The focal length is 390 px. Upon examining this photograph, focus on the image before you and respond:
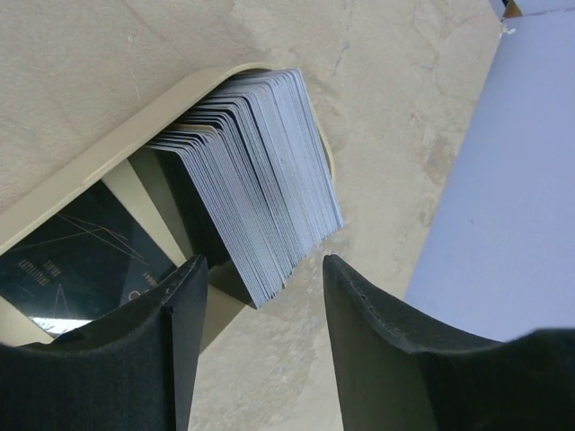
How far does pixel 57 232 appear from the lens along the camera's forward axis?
16.8cm

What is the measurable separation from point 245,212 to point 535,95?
373 mm

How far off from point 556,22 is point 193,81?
413mm

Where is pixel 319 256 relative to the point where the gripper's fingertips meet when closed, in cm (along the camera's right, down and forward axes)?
(3.2, 1.3, 14.5)

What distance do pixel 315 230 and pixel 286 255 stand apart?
0.021m

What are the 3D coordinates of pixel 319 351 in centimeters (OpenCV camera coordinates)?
(2.6, 11.4, 32.6)

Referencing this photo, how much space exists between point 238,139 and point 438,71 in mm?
255

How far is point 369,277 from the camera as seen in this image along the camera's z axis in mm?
346

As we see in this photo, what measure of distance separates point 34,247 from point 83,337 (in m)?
0.117

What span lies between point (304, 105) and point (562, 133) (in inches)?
12.64

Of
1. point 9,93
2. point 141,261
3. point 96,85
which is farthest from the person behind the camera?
point 141,261

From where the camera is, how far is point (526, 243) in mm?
363

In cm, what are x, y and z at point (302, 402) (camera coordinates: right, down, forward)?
(1.2, 15.9, 32.7)

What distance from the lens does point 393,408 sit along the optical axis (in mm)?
65

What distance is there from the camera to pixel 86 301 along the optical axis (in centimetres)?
18.5

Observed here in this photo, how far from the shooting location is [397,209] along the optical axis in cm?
34.8

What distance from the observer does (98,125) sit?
0.170m

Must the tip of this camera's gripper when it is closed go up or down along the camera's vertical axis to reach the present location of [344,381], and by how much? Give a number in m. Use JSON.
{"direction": "down", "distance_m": 0.027}

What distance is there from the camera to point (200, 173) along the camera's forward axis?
0.145m

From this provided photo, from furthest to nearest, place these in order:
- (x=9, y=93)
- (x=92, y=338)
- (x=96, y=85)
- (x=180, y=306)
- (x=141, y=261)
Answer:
(x=141, y=261) > (x=96, y=85) > (x=9, y=93) > (x=180, y=306) > (x=92, y=338)

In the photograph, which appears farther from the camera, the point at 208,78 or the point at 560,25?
the point at 560,25

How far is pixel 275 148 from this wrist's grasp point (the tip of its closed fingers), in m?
0.049

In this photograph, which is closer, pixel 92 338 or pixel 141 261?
pixel 92 338

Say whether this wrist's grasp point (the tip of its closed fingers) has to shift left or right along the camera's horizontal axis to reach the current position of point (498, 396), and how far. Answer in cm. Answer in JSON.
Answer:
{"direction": "right", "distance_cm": 3.1}

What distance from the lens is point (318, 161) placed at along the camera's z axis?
18.3 centimetres

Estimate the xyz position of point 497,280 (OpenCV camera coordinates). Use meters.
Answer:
(0.195, 0.061, 0.369)

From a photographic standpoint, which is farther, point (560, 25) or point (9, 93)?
point (560, 25)
